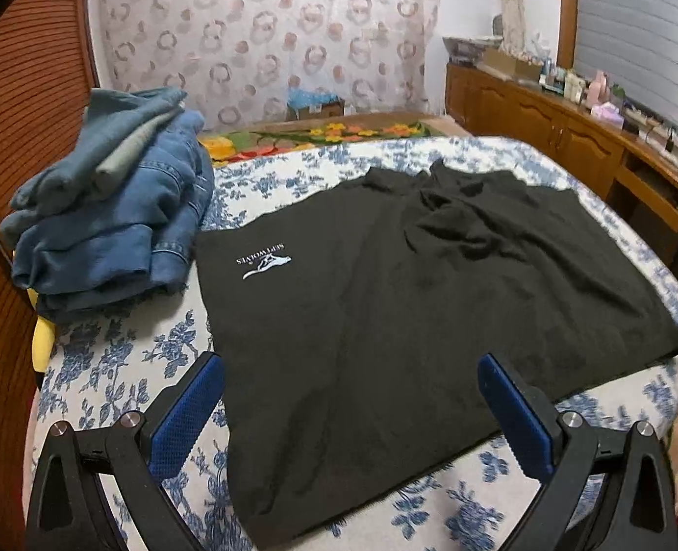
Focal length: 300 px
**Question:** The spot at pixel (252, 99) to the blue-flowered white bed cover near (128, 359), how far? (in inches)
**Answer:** Around 76.2 inches.

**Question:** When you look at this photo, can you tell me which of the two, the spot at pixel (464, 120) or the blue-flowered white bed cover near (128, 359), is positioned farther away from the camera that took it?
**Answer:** Looks like the spot at pixel (464, 120).

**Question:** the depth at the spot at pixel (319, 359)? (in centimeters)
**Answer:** The spot at pixel (319, 359) sits about 17.1 centimeters away.

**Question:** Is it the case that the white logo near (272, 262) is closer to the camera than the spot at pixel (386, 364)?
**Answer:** No

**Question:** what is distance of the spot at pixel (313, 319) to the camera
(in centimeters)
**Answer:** Roughly 19.2 centimeters from the viewpoint.

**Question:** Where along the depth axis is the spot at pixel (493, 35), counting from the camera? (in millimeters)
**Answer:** 1464 millimeters, roughly.

